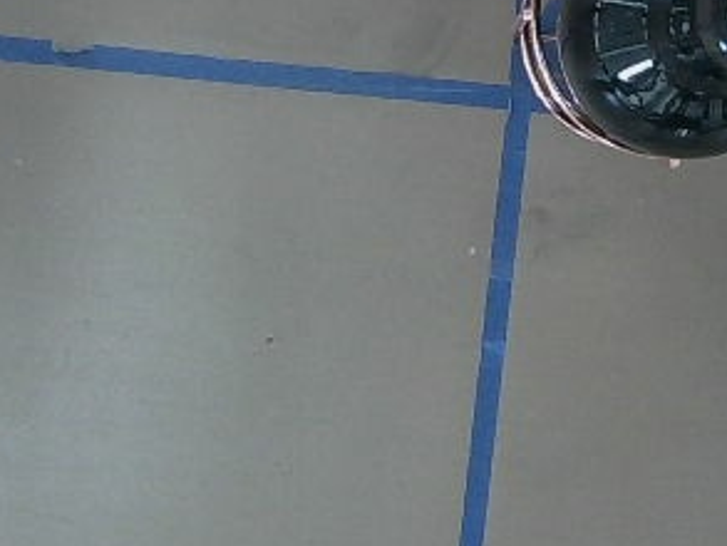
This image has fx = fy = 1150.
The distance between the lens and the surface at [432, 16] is 46 cm.
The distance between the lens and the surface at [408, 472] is 49 cm.
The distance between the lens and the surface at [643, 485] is 48 cm.
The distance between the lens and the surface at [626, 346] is 47 cm.
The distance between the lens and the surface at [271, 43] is 47 cm.
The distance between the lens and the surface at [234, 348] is 49 cm.
